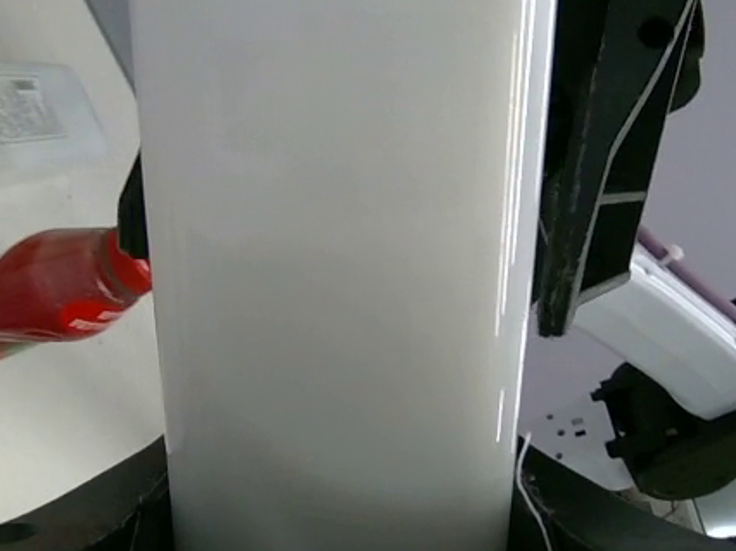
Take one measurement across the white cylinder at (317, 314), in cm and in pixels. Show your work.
Actual size ≈ 4.6 cm
Edge pixels: (158, 314), (526, 314)
Size in the image = 526 − 158 = 368 px
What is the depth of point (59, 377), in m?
0.47
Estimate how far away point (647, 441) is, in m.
0.46
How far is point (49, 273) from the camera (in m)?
0.27
